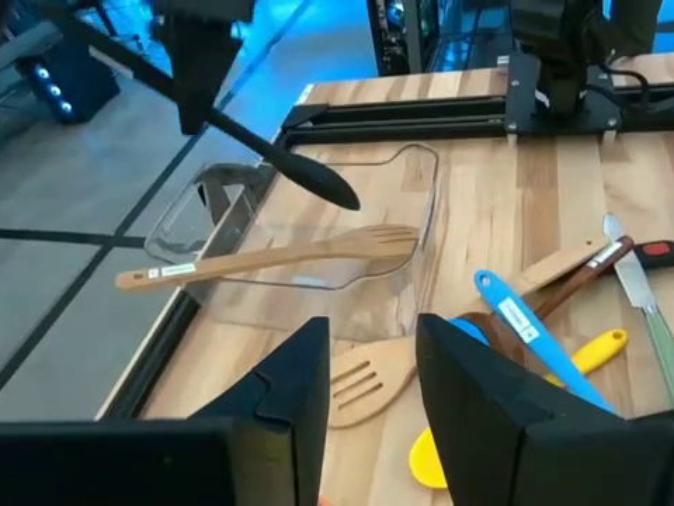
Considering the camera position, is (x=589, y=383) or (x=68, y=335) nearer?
(x=589, y=383)

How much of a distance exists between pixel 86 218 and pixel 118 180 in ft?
1.017

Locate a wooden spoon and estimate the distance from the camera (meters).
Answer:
(270,260), 0.412 meters

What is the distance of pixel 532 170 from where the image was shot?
52.3 centimetres

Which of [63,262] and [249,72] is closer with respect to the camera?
[63,262]

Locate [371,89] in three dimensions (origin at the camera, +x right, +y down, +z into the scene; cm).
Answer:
(5.6, -26.4, 73.4)

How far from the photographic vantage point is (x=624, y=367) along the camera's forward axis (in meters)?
0.345

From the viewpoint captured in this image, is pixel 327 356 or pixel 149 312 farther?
pixel 149 312

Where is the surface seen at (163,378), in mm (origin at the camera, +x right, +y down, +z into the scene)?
(-168, 122, 438)

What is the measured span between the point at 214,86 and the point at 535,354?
302 millimetres

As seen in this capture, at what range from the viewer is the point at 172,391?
426mm

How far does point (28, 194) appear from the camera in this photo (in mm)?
2608

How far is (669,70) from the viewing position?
0.591 meters

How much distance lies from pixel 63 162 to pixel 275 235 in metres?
2.824

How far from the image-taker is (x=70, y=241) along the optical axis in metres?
2.188

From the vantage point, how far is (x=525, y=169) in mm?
528

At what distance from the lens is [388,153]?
61.1 cm

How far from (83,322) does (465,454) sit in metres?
1.980
